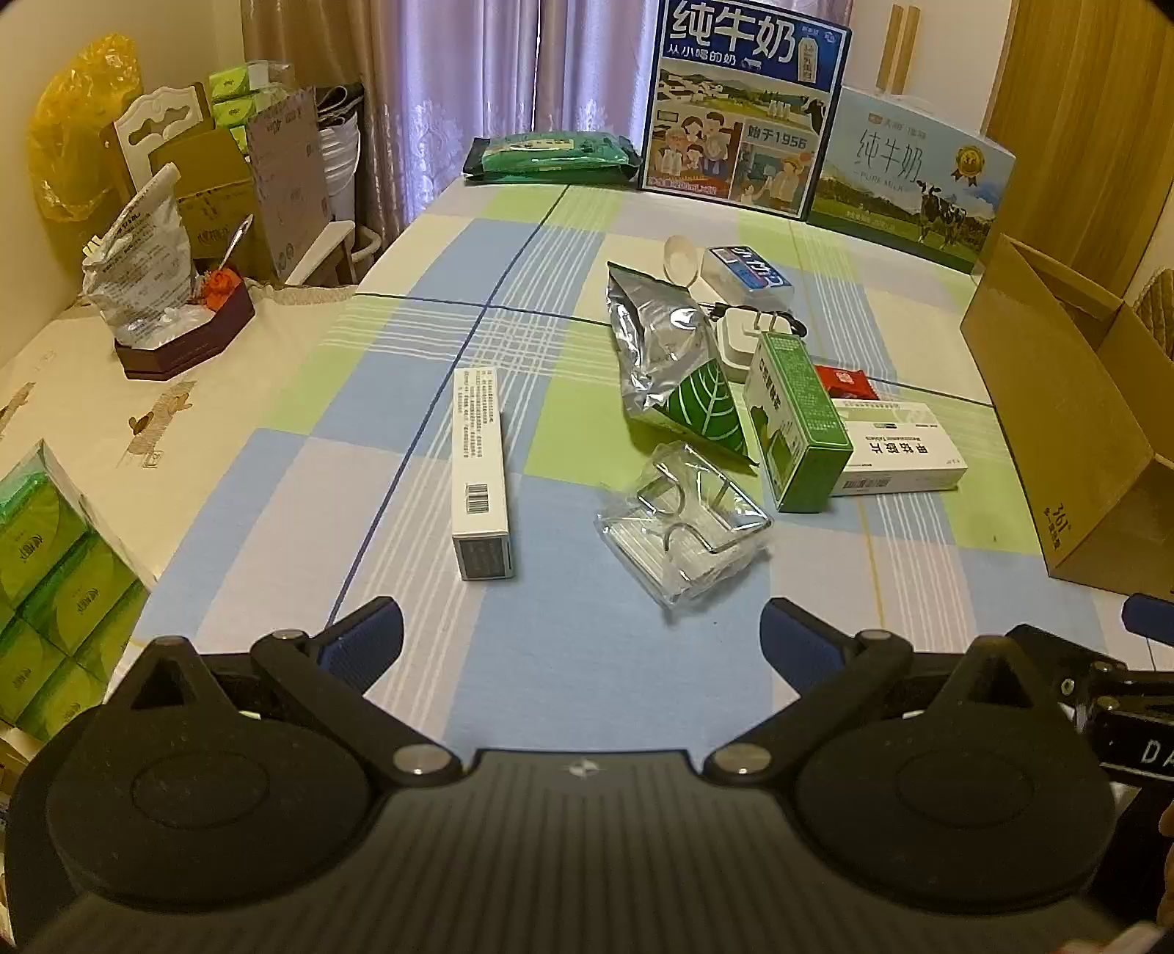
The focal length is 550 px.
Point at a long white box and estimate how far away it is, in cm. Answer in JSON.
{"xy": [478, 468], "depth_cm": 27.8}
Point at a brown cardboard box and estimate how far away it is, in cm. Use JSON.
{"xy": [279, 190], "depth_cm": 94.1}
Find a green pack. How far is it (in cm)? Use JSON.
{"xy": [532, 157], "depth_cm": 60.4}
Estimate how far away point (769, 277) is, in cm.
45.6
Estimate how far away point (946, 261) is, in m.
0.610
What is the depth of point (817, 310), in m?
0.485
